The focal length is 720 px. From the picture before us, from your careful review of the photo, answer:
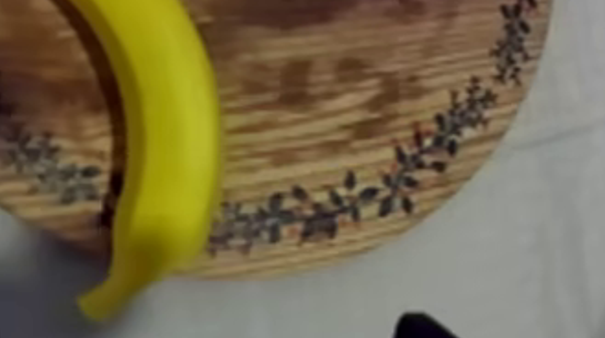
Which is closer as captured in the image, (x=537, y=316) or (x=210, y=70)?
(x=210, y=70)

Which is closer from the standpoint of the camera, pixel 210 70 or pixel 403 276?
pixel 210 70

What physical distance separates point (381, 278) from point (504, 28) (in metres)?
0.133

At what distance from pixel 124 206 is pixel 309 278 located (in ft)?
0.312

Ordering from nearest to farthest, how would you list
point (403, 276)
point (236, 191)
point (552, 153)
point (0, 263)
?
point (0, 263), point (236, 191), point (403, 276), point (552, 153)

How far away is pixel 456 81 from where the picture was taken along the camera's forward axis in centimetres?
32.1

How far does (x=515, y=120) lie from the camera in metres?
0.357

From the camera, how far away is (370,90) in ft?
1.018

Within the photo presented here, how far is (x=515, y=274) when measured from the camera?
361 mm

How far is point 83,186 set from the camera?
0.268 m

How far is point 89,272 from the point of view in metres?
0.275

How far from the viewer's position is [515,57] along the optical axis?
13.06 inches

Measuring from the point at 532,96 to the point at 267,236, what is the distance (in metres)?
0.167

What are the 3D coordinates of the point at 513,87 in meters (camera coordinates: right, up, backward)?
(0.103, 0.040, -0.332)

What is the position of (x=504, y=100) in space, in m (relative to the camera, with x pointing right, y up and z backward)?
(0.097, 0.033, -0.330)

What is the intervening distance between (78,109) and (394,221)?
0.142 meters

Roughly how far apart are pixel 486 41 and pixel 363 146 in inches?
3.23

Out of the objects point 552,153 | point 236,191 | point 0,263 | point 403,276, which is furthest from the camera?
point 552,153

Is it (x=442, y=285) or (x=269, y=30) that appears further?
(x=442, y=285)

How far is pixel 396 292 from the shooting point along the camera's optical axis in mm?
332

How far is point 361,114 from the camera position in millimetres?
307

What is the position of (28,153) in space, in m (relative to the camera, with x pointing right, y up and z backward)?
(-0.104, 0.007, -0.259)

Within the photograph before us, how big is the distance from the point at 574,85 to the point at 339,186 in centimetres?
16.4
